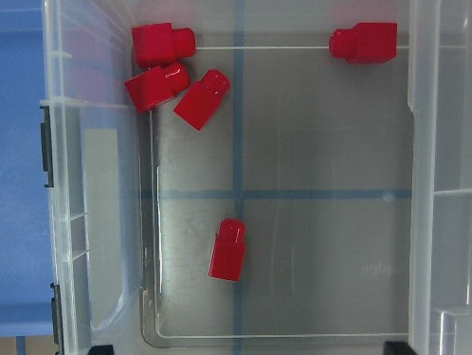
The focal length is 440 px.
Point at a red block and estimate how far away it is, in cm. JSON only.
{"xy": [366, 43], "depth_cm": 40.8}
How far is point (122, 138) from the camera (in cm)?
39.8
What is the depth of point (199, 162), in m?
0.45
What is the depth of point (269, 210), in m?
0.46
